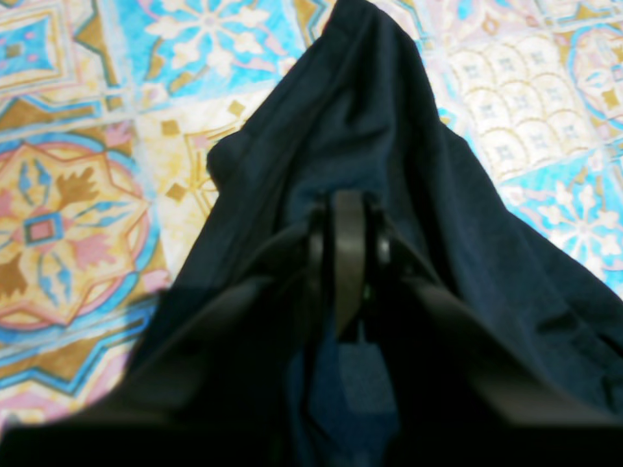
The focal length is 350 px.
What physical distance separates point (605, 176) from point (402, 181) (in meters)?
0.148

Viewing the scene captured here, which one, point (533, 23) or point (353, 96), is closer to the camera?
point (353, 96)

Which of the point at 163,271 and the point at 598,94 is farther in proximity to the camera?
the point at 598,94

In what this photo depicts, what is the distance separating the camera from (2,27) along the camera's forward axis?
0.176m

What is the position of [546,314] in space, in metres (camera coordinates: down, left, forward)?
(0.043, -0.122, 0.171)

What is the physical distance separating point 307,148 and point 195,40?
8.6 centimetres

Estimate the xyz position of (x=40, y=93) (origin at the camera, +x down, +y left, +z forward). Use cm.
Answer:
(-6.3, 12.2, 17.1)

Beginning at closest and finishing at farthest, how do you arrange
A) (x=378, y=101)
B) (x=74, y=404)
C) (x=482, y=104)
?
1. (x=74, y=404)
2. (x=378, y=101)
3. (x=482, y=104)

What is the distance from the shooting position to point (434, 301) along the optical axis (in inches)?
2.83

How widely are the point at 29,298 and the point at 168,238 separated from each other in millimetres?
56

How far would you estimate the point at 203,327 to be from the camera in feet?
0.223

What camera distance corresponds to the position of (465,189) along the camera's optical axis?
0.178m

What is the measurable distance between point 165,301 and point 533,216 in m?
0.198

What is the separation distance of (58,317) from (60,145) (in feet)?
0.246

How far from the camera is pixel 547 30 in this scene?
0.234 metres

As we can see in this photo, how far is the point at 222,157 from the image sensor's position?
0.172 m

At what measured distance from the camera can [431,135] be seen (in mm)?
175

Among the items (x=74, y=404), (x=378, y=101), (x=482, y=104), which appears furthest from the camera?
(x=482, y=104)

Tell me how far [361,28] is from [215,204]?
0.397 feet

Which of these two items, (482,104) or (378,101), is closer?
(378,101)

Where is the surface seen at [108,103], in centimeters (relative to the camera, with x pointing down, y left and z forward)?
(-6.1, 9.4, 17.4)

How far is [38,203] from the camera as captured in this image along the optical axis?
15.9 centimetres

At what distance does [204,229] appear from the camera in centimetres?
16.1
